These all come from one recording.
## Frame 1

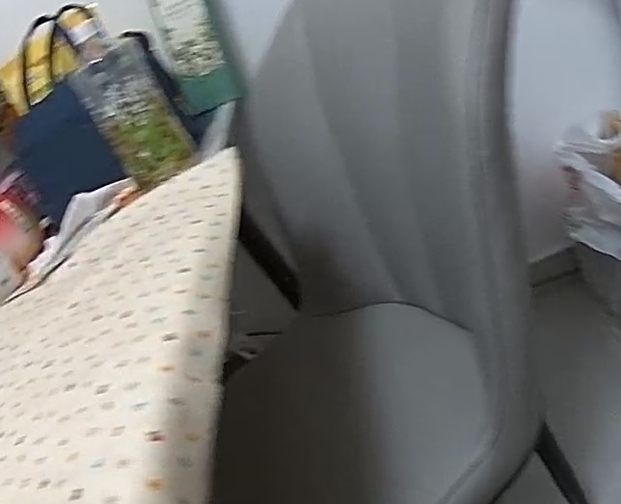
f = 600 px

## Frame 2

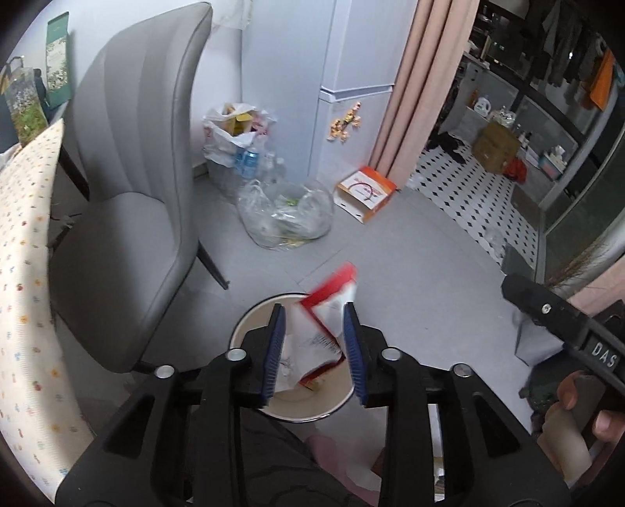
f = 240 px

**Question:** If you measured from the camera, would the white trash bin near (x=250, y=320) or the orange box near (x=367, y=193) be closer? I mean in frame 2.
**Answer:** the white trash bin

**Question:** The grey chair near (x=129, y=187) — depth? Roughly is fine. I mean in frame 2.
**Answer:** 51 cm

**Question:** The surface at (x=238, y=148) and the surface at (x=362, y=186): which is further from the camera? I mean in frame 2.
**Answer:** the surface at (x=362, y=186)

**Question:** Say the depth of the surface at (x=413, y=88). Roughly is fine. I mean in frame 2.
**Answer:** 79 cm

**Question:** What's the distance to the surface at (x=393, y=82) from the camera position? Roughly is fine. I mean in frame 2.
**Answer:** 83 cm

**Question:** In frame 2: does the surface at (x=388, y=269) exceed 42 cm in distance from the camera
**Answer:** yes

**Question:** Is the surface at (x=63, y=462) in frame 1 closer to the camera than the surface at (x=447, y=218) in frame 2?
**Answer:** yes

